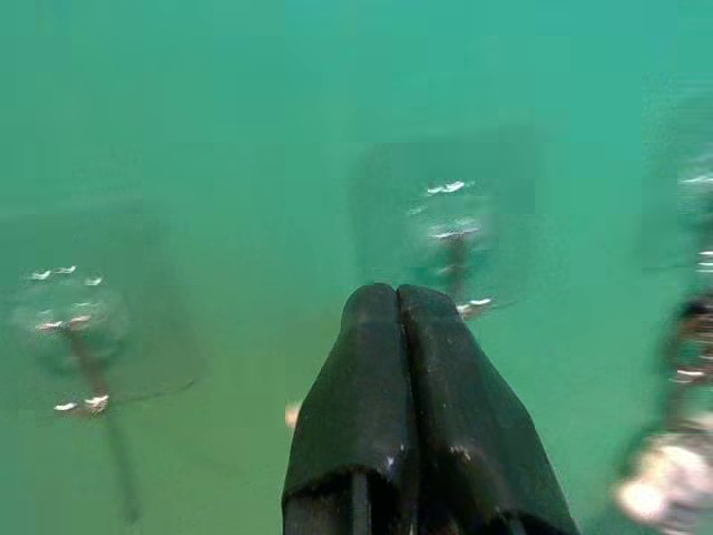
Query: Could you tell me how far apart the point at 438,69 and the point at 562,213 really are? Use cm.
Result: ~5.8 centimetres
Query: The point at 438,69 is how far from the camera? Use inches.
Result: ~4.4 inches
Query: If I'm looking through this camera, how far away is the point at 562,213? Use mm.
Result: ~135 millimetres
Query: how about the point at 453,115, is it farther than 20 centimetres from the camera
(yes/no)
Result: No
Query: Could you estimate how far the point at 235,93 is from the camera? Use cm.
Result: ~10.3 centimetres
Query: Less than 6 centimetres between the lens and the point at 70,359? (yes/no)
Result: No
